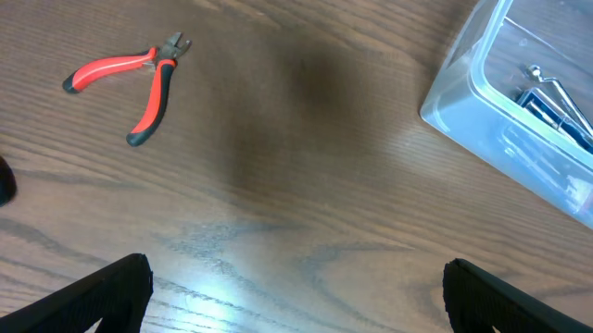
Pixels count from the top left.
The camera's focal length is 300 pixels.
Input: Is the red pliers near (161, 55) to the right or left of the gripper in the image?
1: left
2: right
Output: 1
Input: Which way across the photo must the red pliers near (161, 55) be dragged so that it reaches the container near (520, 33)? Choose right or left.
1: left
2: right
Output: 2
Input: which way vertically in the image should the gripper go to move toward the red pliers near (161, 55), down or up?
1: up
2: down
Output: 1
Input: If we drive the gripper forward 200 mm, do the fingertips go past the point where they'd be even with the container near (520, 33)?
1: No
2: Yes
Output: 1
